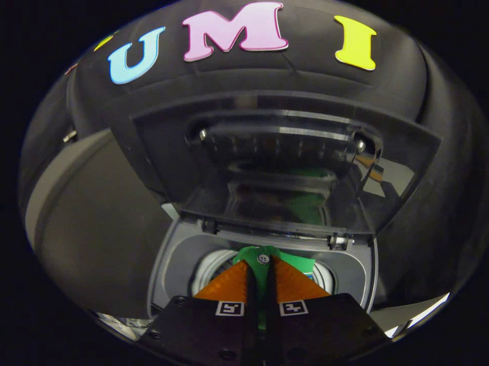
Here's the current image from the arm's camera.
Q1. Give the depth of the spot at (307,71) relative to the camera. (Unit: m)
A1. Approximately 0.397 m

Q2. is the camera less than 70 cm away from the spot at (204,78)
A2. Yes

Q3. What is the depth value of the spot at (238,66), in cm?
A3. Approximately 41.9 cm

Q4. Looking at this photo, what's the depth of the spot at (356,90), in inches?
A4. Approximately 15.7 in

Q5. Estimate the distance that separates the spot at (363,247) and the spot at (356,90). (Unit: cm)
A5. Approximately 57.7 cm

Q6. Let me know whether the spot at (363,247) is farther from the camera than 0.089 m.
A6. Yes

